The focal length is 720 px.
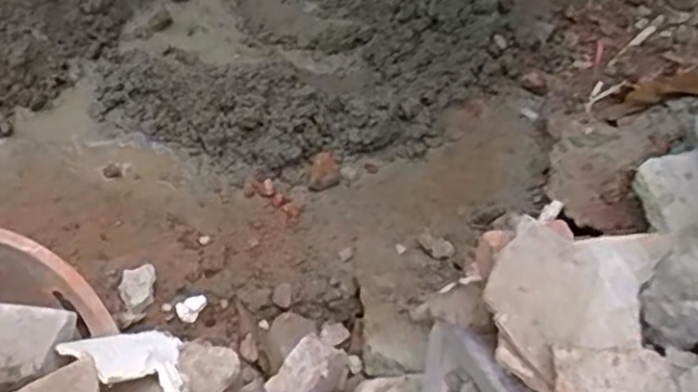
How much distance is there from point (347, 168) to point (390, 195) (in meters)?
0.09

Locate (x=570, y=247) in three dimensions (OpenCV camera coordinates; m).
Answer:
(0.184, 0.041, 0.676)

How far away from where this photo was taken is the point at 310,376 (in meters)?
0.84

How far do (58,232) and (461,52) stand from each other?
783mm

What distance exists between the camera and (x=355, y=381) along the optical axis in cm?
93.4

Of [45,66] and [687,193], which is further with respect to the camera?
[45,66]

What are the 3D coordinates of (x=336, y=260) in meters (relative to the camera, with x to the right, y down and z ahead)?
(-0.022, 0.091, 1.067)

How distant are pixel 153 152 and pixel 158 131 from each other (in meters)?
0.04

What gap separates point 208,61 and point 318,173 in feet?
1.17

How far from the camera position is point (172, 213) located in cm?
110.5

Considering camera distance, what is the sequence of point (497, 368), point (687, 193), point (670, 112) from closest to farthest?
point (497, 368) → point (687, 193) → point (670, 112)

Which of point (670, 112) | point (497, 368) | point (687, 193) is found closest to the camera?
point (497, 368)

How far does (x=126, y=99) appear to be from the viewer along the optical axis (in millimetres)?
1211

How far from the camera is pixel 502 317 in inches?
24.38

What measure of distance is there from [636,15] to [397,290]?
792 mm

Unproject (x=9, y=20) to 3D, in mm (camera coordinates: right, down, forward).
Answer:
(-617, -318, 1205)

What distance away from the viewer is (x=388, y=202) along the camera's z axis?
116.7 cm

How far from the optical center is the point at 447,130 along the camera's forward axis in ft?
4.15

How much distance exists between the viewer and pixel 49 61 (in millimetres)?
1231

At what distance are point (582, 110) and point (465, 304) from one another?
0.69 meters

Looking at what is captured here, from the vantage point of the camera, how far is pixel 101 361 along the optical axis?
0.78 m

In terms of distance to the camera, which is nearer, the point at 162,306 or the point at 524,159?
the point at 162,306

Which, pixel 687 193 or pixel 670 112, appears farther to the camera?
pixel 670 112
